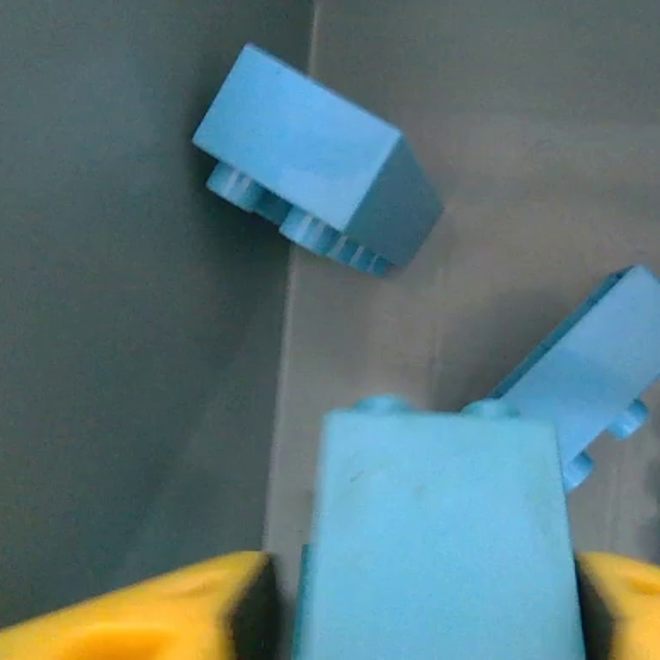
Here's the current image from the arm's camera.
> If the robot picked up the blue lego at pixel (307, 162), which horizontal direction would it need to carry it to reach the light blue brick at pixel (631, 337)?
Right
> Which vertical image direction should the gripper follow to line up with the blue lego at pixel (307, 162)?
Up
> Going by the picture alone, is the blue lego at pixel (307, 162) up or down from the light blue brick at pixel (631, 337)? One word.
Up
